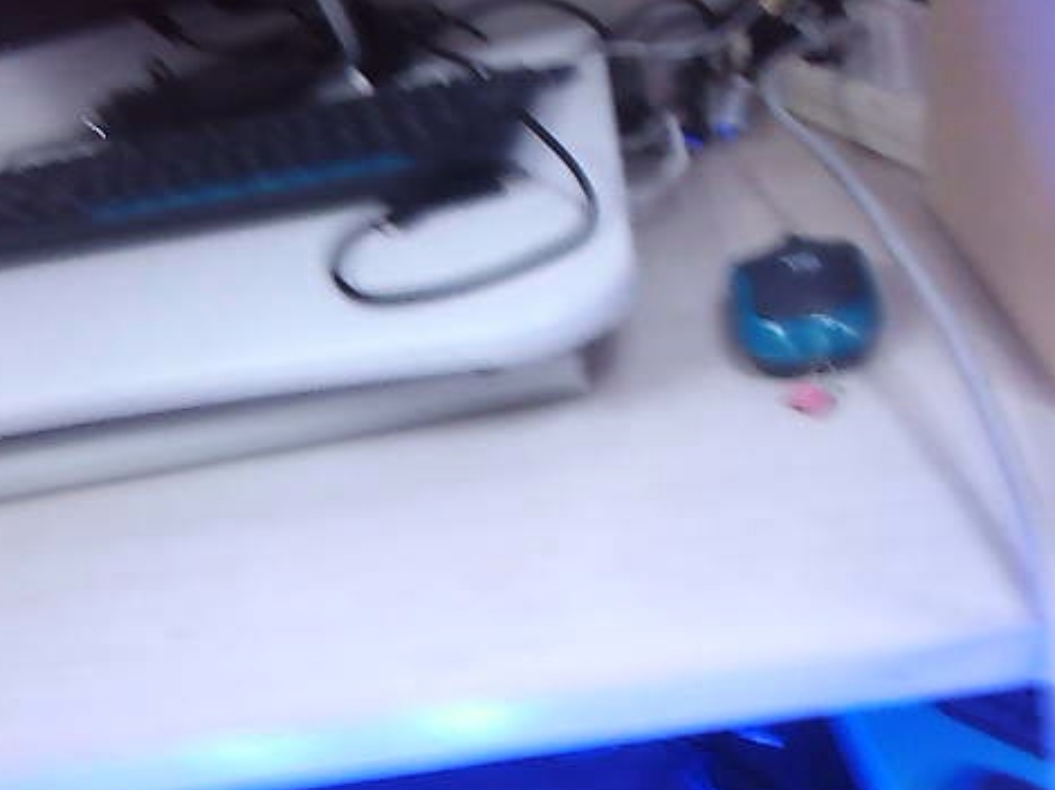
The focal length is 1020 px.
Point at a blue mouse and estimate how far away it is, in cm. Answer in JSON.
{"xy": [804, 297], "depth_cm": 39.8}
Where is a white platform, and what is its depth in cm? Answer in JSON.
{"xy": [645, 557], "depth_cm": 34.0}
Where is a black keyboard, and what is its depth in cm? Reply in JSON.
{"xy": [400, 147], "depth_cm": 50.1}
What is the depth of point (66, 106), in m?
0.782
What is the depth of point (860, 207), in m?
0.514
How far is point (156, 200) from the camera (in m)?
0.524
